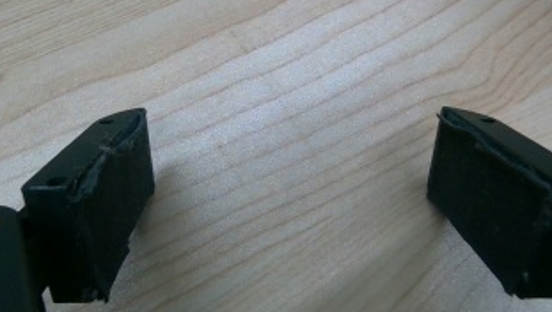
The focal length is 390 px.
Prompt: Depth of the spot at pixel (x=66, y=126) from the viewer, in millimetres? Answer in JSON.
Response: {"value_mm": 108}

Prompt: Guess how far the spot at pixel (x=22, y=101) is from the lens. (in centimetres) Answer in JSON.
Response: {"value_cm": 11.0}

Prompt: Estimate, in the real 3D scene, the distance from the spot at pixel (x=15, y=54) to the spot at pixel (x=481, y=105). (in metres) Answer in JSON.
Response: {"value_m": 0.144}

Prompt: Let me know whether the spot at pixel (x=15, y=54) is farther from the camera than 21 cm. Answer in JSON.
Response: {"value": false}

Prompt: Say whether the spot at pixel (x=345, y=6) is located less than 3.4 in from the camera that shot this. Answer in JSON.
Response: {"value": false}

